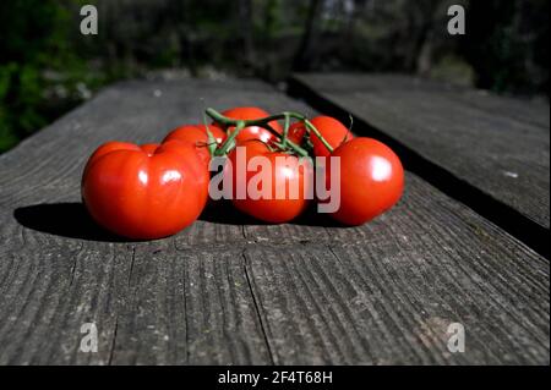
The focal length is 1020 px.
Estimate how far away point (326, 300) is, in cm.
51.0
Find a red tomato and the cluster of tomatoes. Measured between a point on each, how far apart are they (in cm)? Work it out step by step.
Red tomato: pixel (145, 188), depth ≈ 58.3 cm
Cluster of tomatoes: pixel (187, 176), depth ≈ 58.8 cm
Difference in the image plane ≈ 2.5 cm
Depth difference = 58.8 - 58.3 = 0.5 cm
Total distance = sqrt(difference in the image plane^2 + depth difference^2) = sqrt(2.5^2 + 0.5^2) = 2.5 cm
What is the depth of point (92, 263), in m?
0.550
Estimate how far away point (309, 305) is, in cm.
50.5
